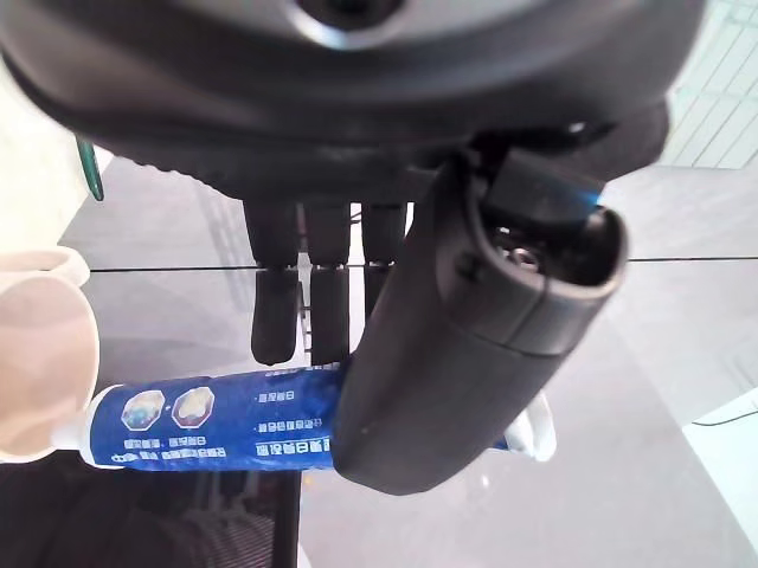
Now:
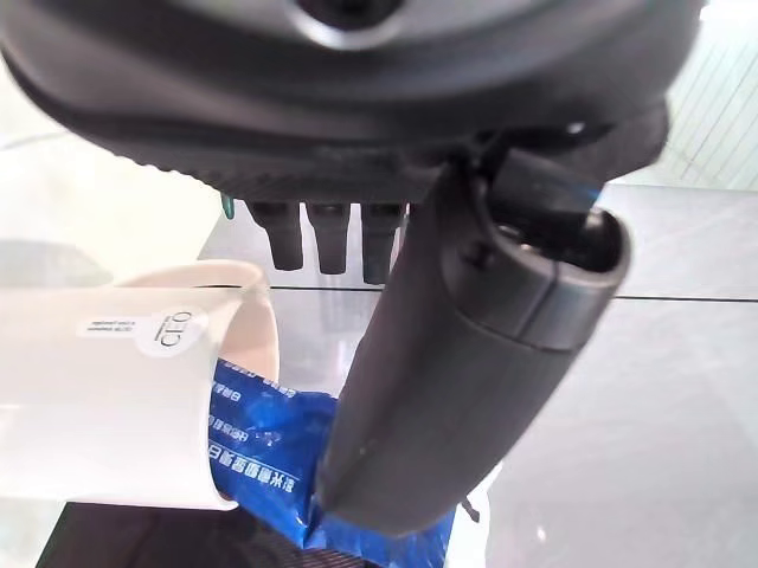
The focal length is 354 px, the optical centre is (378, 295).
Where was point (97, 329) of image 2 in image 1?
hidden
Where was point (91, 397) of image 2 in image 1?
hidden
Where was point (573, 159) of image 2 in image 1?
on the gripper
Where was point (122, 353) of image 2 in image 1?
hidden
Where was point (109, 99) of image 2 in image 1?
on the gripper
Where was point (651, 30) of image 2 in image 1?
on the gripper
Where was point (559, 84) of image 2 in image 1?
on the gripper
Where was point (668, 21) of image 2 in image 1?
on the gripper
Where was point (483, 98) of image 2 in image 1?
on the gripper
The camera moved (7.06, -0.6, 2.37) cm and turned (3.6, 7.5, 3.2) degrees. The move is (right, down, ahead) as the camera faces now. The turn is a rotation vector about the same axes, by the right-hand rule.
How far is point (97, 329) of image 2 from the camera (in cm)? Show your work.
Same point in image 1: hidden, so can't triangulate
Depth ≈ 56.3 cm
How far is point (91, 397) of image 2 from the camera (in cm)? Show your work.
Same point in image 1: hidden, so can't triangulate
Depth ≈ 51.7 cm
